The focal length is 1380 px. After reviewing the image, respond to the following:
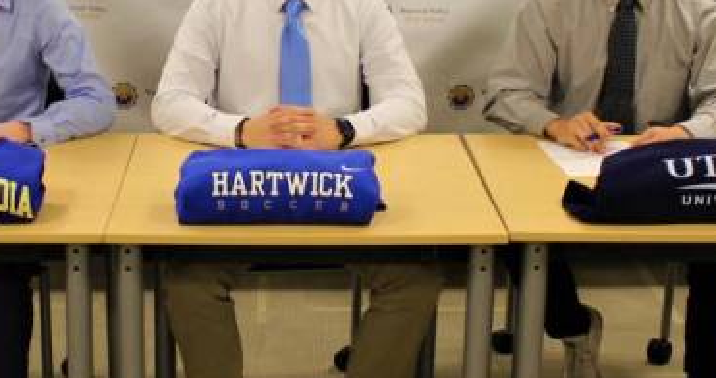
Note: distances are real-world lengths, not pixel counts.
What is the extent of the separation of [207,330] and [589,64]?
102cm

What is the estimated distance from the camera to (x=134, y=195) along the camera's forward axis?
2377mm

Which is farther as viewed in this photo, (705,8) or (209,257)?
(705,8)

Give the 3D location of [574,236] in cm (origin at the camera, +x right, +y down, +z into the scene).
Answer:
(34, 7, 220)

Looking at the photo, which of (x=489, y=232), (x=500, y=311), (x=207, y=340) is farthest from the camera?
(x=500, y=311)

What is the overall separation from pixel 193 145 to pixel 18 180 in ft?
2.09

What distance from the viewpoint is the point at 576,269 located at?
3995 mm

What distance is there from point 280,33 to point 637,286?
156 cm

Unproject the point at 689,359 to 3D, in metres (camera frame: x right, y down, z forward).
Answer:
(0.65, 0.34, 2.75)

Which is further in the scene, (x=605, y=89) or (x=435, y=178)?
(x=605, y=89)

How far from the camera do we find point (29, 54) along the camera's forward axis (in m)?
2.83

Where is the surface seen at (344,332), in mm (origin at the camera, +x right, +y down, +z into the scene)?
(-35, 368, 3535)

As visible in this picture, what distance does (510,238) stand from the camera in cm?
219

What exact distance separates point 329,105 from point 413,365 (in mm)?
606

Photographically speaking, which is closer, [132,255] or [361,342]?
[132,255]

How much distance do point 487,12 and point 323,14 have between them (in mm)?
978

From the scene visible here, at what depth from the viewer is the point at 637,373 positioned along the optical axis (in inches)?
131

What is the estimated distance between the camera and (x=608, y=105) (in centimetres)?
300

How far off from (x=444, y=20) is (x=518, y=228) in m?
1.68

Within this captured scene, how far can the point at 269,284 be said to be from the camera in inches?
155

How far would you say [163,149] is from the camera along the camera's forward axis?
272 centimetres

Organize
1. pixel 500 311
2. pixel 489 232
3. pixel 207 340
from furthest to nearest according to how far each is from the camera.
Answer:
pixel 500 311, pixel 207 340, pixel 489 232

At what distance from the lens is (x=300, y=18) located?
2.91 meters
